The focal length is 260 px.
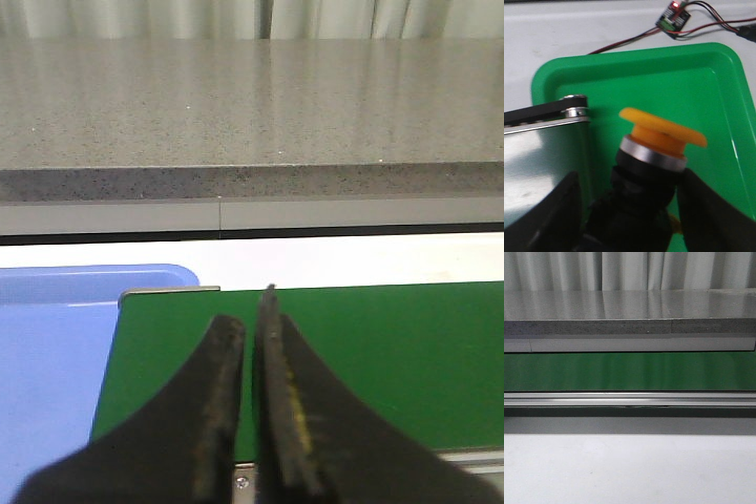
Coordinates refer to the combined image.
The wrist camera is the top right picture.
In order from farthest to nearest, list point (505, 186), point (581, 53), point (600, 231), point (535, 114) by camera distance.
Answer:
point (581, 53), point (535, 114), point (505, 186), point (600, 231)

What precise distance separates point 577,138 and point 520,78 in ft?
0.407

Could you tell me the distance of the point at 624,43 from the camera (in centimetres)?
33.7

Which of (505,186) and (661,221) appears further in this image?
(505,186)

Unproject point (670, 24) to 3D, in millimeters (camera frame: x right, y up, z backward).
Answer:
(54, 136, -344)

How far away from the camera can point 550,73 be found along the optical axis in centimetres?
28.1

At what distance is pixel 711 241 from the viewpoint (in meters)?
0.077

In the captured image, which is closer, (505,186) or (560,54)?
(505,186)

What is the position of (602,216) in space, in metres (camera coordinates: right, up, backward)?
(-0.010, -0.034, -0.099)

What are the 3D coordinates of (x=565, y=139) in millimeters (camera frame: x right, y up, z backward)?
(-58, -12, -233)

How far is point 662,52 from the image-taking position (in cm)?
31.2

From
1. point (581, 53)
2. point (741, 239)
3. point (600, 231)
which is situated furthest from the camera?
point (581, 53)

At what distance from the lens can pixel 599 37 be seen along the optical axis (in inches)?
13.12

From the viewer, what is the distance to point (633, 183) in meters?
0.100

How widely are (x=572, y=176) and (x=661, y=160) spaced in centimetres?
3.7

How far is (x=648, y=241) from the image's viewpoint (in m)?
0.097

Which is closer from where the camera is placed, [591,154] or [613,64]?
[591,154]

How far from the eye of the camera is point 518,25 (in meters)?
0.318

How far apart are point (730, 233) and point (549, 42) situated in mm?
310

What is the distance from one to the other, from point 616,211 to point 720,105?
0.278m

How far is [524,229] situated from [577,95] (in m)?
0.182

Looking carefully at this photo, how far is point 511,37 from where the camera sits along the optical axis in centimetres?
31.2
